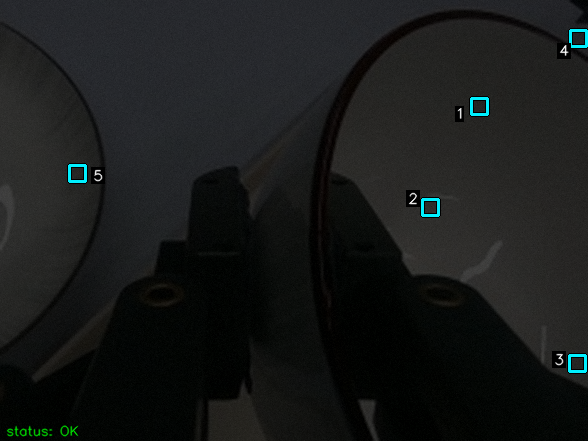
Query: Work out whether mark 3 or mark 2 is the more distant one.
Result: mark 3
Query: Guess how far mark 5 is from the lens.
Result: roughly 225 mm
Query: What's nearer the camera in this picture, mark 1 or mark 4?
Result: mark 1
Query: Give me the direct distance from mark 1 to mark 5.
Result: roughly 171 mm
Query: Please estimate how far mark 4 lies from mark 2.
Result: roughly 392 mm
